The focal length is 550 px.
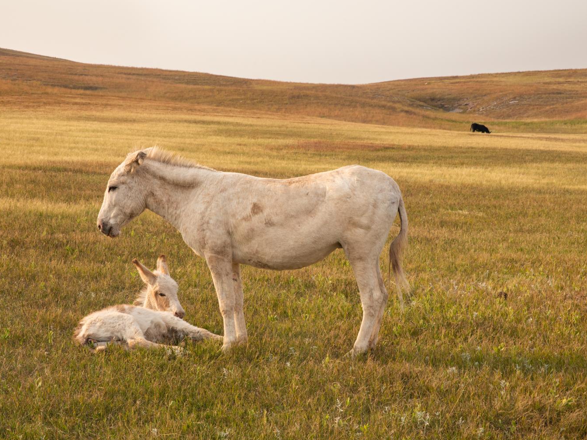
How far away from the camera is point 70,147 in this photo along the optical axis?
97.0ft

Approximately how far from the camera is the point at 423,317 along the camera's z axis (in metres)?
7.94

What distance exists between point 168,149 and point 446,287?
83.5 ft

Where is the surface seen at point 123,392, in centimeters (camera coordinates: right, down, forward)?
(-163, 165, 524)

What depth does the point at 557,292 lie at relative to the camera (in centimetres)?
901

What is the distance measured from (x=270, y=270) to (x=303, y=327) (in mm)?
3203

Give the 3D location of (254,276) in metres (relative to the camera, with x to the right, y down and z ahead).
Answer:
(-0.70, 1.00, 9.80)

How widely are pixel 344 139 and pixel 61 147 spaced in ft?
75.9

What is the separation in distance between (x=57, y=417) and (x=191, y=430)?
1.23 metres

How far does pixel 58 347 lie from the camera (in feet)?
20.3

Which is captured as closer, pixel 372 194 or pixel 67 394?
pixel 67 394

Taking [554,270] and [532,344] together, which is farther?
[554,270]

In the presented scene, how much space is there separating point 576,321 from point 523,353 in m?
1.66

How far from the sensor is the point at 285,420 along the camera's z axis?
15.8 ft

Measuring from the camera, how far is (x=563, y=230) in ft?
50.3

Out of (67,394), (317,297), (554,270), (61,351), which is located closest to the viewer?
(67,394)

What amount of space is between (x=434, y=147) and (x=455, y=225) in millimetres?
27250

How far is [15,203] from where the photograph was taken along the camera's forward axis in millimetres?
13901

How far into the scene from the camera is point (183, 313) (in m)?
7.27

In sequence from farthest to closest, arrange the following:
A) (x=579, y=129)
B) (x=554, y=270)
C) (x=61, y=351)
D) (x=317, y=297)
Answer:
(x=579, y=129), (x=554, y=270), (x=317, y=297), (x=61, y=351)

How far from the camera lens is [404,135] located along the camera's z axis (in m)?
52.5

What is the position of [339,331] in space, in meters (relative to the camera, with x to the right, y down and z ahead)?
(0.60, 1.45, 7.18)

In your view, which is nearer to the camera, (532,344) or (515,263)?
(532,344)
